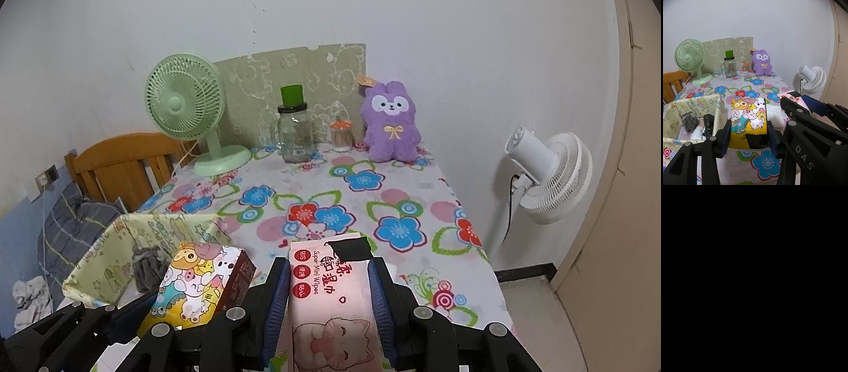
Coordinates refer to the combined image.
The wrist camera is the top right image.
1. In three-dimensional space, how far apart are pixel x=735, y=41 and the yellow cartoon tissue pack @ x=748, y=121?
66.0 cm.
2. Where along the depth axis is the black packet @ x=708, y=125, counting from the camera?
20.9 cm.
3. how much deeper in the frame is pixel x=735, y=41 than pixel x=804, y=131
52.9 cm.
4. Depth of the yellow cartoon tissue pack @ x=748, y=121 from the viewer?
10.1 cm.
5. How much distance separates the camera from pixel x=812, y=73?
65.3 cm.
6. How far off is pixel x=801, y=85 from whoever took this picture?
73.7 cm.
